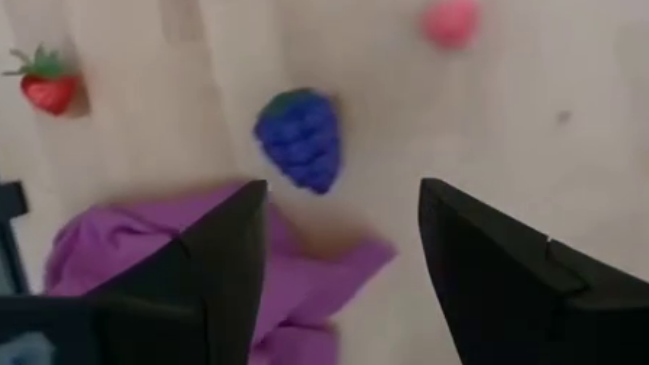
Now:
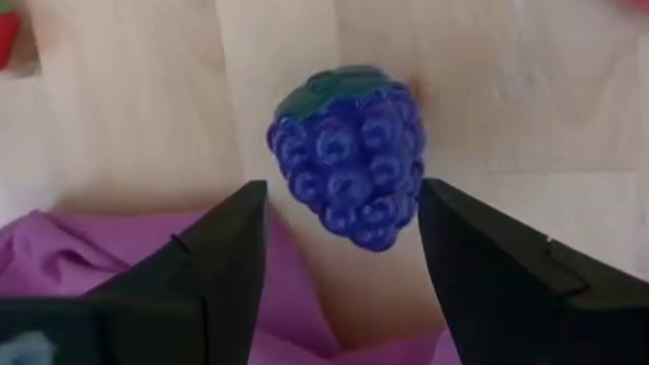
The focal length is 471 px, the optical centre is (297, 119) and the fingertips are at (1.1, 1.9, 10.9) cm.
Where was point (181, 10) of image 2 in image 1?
[188, 63]
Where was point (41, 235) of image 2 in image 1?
[102, 219]
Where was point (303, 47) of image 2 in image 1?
[267, 79]
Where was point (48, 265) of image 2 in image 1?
[110, 238]
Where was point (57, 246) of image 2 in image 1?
[114, 225]
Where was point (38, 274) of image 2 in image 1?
[103, 245]
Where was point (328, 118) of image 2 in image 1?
[287, 116]
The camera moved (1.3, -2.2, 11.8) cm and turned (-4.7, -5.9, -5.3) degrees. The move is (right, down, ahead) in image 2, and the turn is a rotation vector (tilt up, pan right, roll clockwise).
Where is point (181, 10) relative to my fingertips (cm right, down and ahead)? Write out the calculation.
In image 1: (188, 63)
Lens distortion: small
With the camera's turn undone = (188, 63) rotated by (4.7, 5.9, 5.3) degrees = (244, 17)
Shift in x = 244 - 181 = 63 px
Pixels from centre = 244 - 297 = -53 px
Depth = (focal length · move right - pixels from centre · move ahead) / shift = (471 · 1.3 - (-53) · 11.8) / 63 = (612.3 - (-625.4)) / 63 = 1237.7 / 63 = 19.6 cm
Right of the camera = (x - centre x) · depth / focal length = (181 - 297) · 19.6 / 471 = -4.8 cm
Down from the camera = (y - centre y) · depth / focal length = (10 - 119) · 19.6 / 471 = -4.5 cm
From the fingertips = (right, down, depth) - fingertips = (-4.8, -4.5, 19.6) - (1.1, 1.9, 10.9) = (-5.9, -6.4, 8.7) cm
Would closing now pinch that exact spot? no
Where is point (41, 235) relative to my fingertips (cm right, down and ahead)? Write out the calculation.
In image 1: (102, 219)
Lens distortion: small
With the camera's turn undone = (102, 219) rotated by (4.7, 5.9, 5.3) degrees = (152, 161)
Shift in x = 152 - 41 = 111 px
Pixels from centre = 152 - 297 = -145 px
Depth = (focal length · move right - pixels from centre · move ahead) / shift = (471 · 1.3 - (-145) · 11.8) / 111 = (612.3 - (-1711)) / 111 = 2323.3 / 111 = 20.9 cm
Right of the camera = (x - centre x) · depth / focal length = (41 - 297) · 20.9 / 471 = -11.4 cm
Down from the camera = (y - centre y) · depth / focal length = (235 - 119) · 20.9 / 471 = 5.1 cm
From the fingertips = (right, down, depth) - fingertips = (-11.4, 5.1, 20.9) - (1.1, 1.9, 10.9) = (-12.5, 3.2, 10.0) cm
Would closing now pinch that exact spot? no
